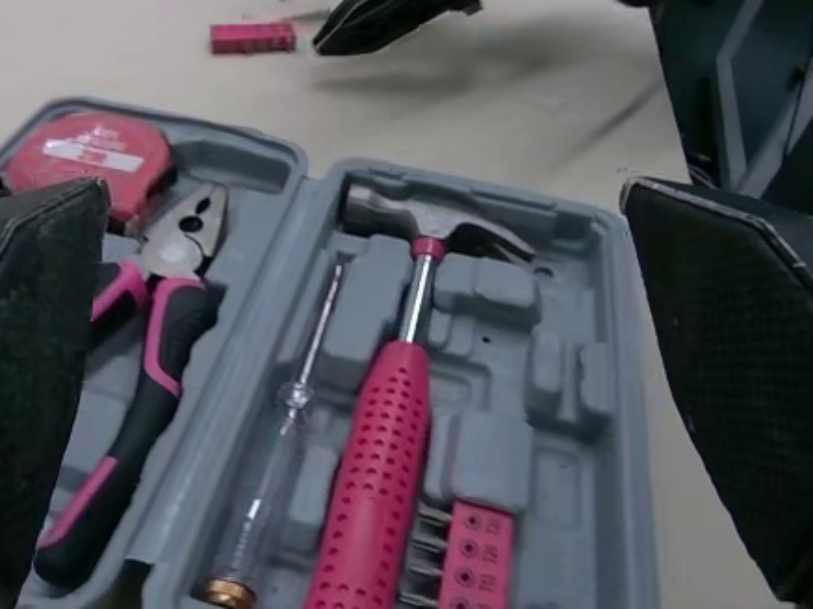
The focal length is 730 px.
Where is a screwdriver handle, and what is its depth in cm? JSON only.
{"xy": [349, 606], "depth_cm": 17.4}
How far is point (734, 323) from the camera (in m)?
0.073
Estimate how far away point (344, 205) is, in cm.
28.7
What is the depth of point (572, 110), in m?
0.397
